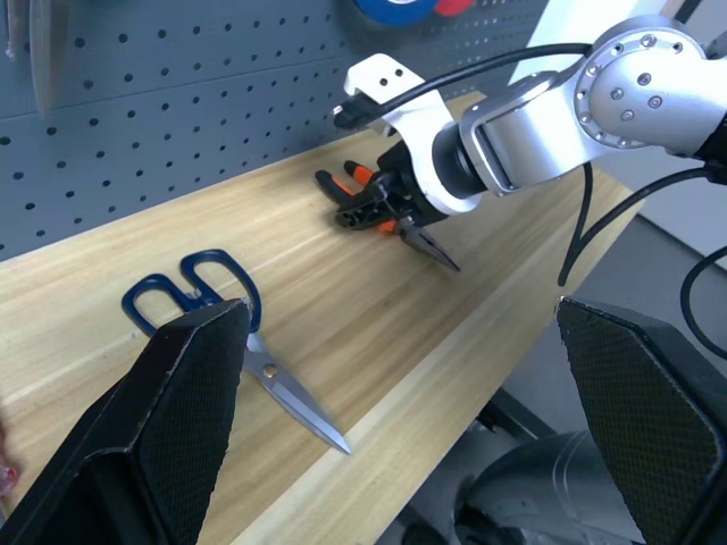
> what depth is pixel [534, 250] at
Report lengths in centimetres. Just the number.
44.2
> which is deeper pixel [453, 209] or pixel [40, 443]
pixel [453, 209]
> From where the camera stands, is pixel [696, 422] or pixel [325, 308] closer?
pixel [696, 422]
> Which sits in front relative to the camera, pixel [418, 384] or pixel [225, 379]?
pixel [225, 379]
